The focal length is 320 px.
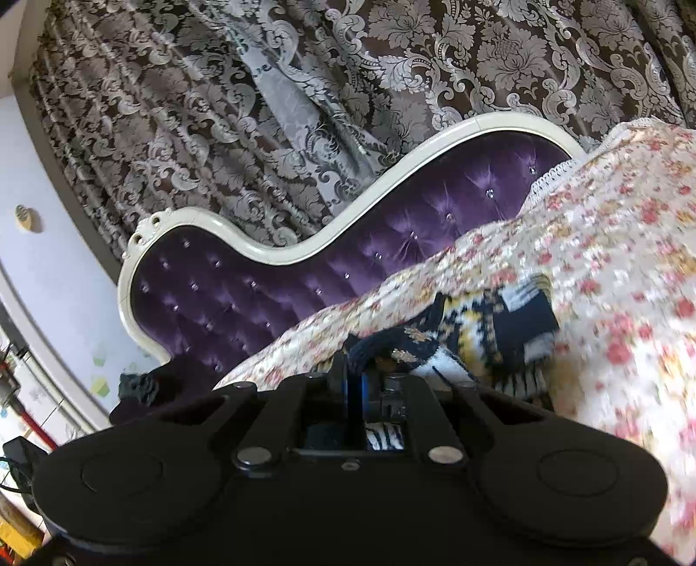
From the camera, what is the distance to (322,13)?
455 millimetres

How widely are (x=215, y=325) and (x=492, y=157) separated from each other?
0.811 m

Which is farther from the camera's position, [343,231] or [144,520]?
[343,231]

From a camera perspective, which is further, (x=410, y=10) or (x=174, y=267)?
(x=174, y=267)

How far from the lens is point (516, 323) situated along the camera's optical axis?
0.957ft

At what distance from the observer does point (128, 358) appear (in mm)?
868

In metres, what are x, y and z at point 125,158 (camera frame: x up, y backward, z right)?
(0.403, -0.782, -0.713)

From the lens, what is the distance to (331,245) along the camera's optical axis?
2.463ft

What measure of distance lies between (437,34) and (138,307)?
1.036m

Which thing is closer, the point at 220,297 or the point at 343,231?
the point at 343,231

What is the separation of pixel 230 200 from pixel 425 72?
55.4 cm

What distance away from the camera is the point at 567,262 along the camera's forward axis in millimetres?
328

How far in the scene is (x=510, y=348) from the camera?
27.3 cm

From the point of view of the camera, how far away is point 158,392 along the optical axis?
2.334 feet

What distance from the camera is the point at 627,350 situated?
0.630 ft

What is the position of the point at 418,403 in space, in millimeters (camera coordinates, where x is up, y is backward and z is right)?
(-30, -79, 17)

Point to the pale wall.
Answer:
[52,278]

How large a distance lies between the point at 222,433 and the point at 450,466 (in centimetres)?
4.9
